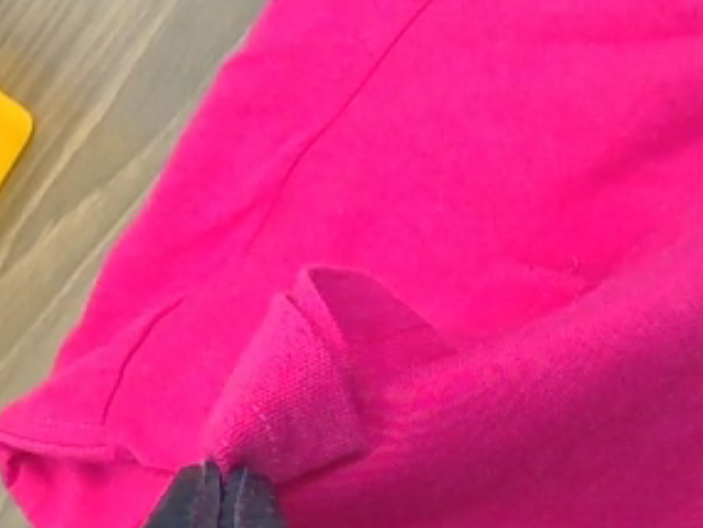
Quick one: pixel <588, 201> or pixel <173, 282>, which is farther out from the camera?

pixel <173, 282>

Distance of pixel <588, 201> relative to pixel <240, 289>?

around 4.0 inches

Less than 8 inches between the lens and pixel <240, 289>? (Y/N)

N

